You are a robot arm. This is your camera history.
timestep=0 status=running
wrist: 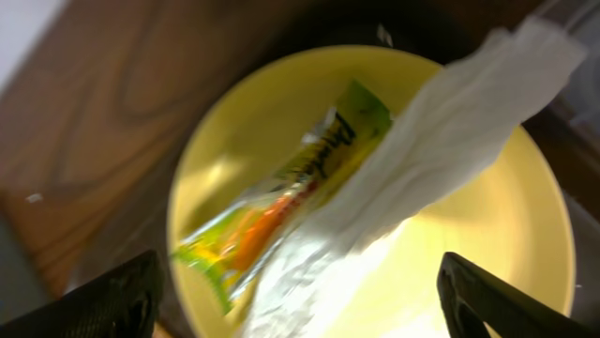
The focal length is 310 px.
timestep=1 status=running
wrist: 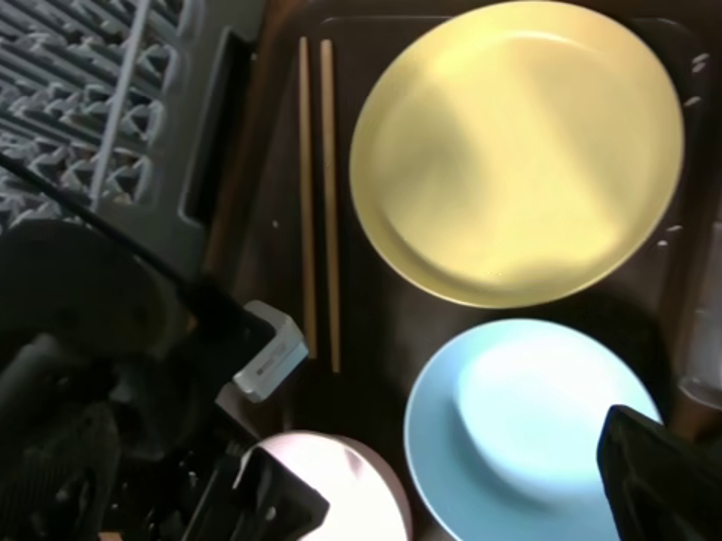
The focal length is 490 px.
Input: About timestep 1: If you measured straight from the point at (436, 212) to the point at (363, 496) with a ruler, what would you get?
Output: 0.184 m
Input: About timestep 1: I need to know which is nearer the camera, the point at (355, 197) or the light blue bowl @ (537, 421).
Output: The light blue bowl @ (537, 421)
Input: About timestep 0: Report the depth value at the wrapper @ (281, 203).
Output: 0.148 m
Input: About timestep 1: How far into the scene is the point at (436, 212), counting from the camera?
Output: 0.312 m
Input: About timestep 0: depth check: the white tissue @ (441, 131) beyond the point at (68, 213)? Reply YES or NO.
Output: NO
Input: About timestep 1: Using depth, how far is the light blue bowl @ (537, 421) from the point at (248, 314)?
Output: 0.169 m
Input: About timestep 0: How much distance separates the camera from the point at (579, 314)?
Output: 0.130 m
